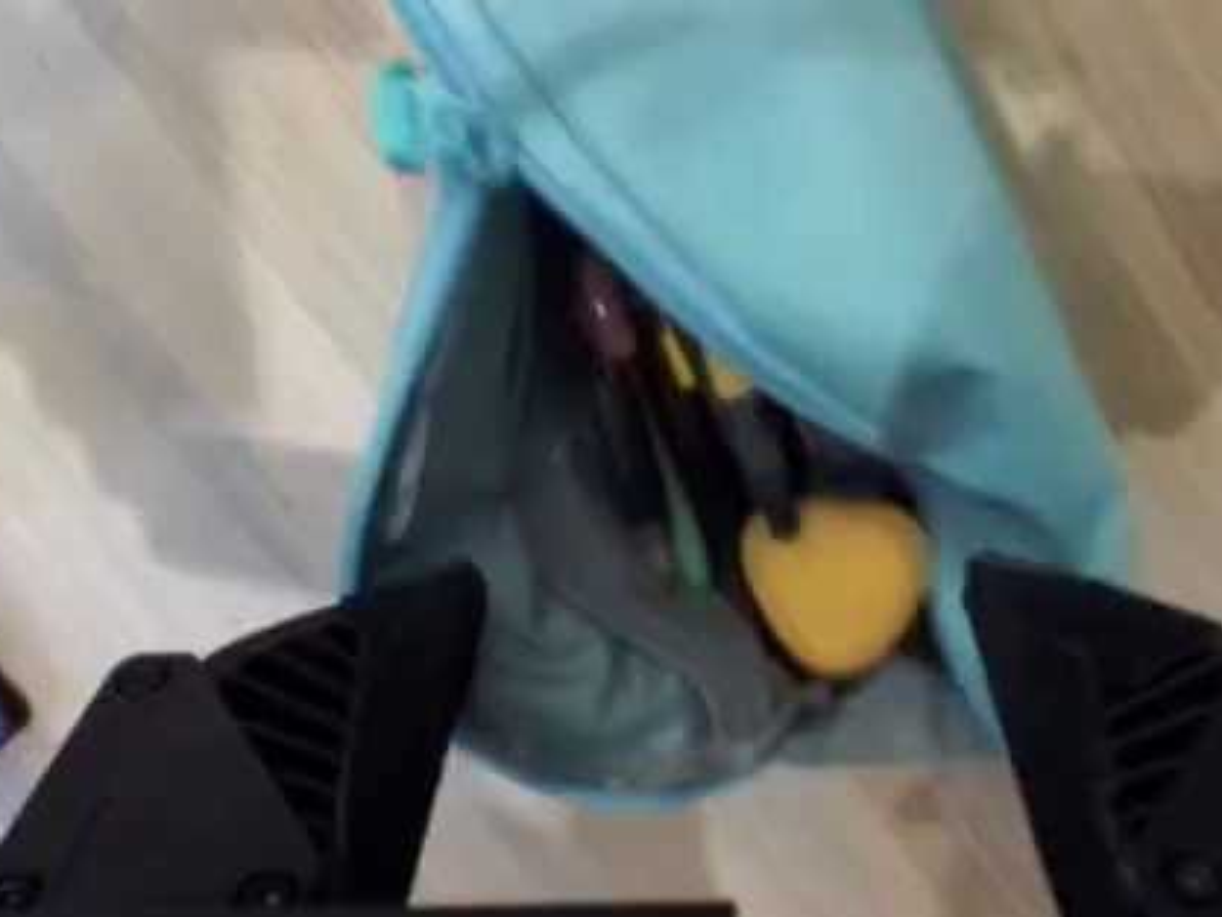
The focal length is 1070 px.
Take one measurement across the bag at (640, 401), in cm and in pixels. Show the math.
Physical size ≈ 13.3 cm
Opposite edges: (382, 401), (1088, 401)
Size in the image = 1088 - 382 = 706 px
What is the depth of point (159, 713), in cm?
13.3
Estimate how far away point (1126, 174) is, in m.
0.215
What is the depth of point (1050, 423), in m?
0.204
